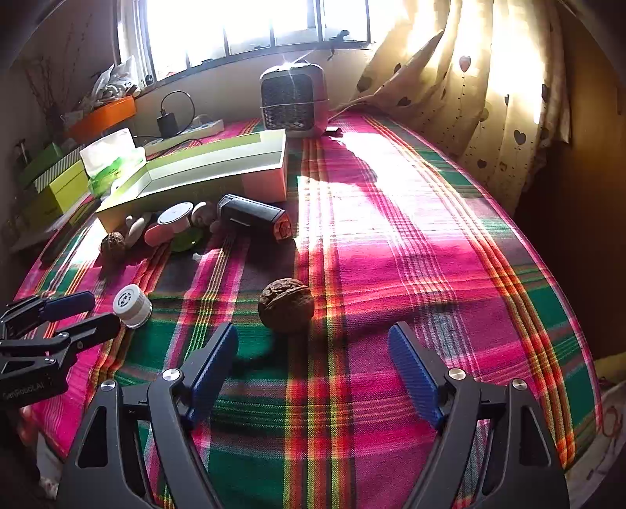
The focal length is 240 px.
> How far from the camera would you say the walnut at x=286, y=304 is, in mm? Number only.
118
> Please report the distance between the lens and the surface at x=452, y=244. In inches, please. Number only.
6.6
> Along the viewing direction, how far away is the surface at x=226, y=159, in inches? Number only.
12.6
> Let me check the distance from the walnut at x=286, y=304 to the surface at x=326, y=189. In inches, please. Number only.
6.1
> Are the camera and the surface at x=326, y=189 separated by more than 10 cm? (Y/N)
Y
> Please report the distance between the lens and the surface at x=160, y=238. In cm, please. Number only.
19.1
